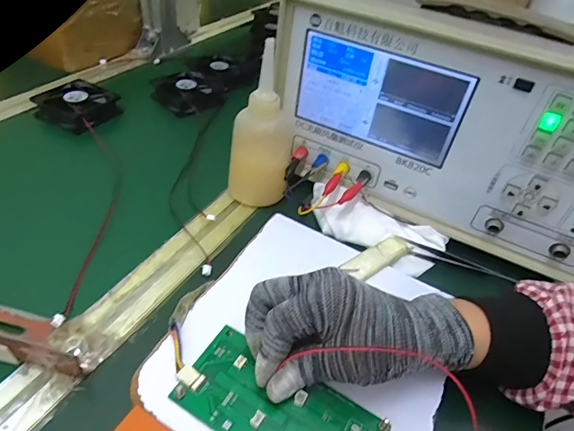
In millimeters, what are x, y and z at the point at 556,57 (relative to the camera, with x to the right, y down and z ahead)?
(200, -118, 305)

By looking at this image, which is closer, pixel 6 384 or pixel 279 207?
pixel 6 384

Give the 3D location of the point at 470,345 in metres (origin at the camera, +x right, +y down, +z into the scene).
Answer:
(0.119, 0.084, 0.266)

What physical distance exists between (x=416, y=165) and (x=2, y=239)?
0.497 meters

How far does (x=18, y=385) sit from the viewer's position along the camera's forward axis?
281 mm

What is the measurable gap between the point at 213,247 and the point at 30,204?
30.0 centimetres

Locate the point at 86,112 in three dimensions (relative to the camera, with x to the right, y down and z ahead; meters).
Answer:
(-0.255, -0.131, 0.522)

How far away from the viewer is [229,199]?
0.448m

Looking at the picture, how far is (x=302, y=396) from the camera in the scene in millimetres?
275

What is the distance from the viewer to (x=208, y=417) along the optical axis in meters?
0.264

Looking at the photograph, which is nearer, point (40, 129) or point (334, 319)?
point (334, 319)

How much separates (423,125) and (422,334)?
0.661 ft

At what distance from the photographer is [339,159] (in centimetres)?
43.9

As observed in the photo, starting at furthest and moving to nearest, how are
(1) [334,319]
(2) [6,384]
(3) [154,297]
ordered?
(3) [154,297], (2) [6,384], (1) [334,319]

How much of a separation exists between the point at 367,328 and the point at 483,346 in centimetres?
8.7

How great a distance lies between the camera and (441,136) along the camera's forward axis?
376 mm

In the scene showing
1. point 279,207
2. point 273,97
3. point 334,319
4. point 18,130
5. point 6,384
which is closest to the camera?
point 334,319

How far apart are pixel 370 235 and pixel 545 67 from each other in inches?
7.86

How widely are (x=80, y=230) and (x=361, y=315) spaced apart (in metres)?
0.449

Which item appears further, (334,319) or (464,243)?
(464,243)

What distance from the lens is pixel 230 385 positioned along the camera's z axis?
0.916 ft

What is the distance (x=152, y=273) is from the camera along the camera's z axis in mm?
365

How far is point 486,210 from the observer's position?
0.390 metres
